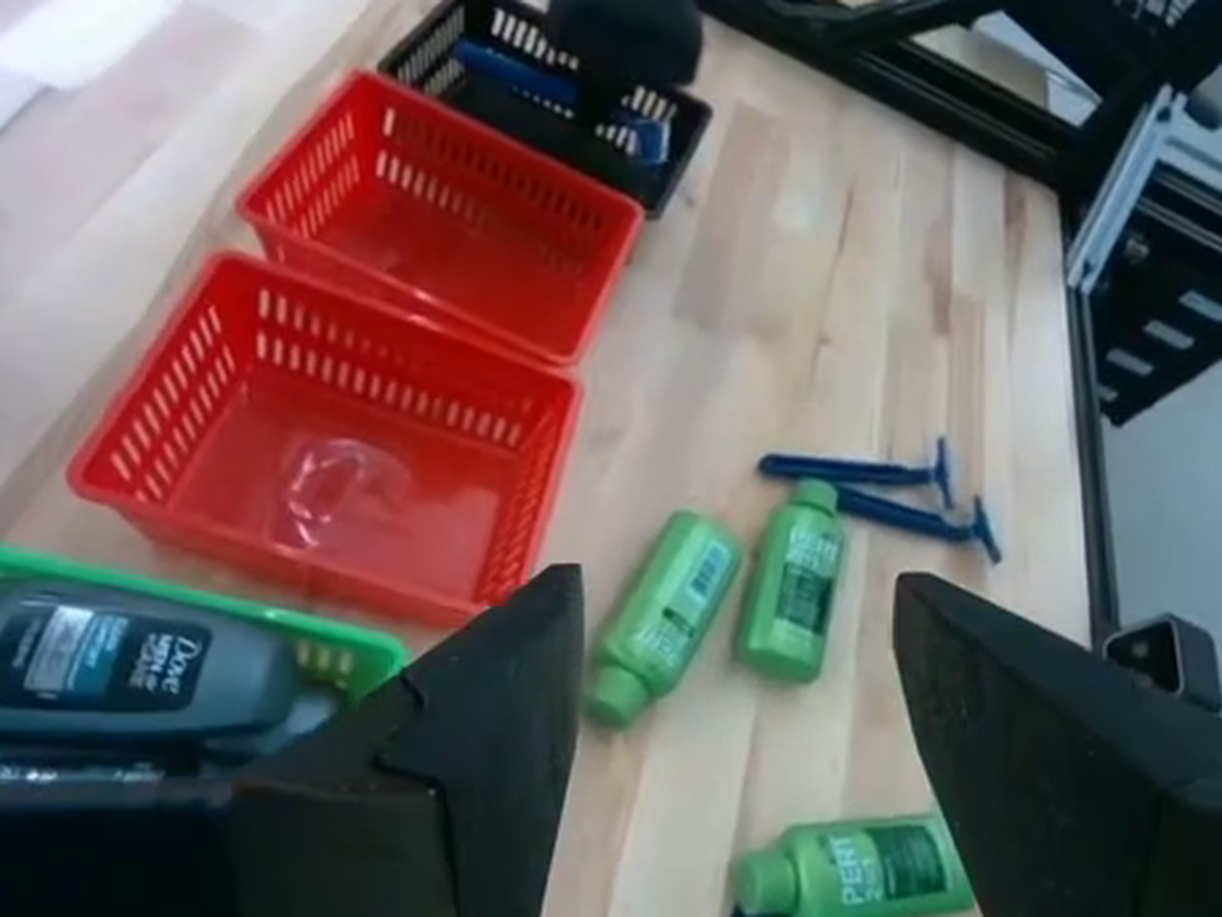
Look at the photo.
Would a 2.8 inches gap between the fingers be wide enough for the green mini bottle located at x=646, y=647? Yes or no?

Yes.

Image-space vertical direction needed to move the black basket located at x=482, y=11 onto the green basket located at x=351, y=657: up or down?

down

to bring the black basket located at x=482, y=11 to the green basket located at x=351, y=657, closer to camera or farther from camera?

closer

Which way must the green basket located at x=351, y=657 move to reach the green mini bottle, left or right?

right

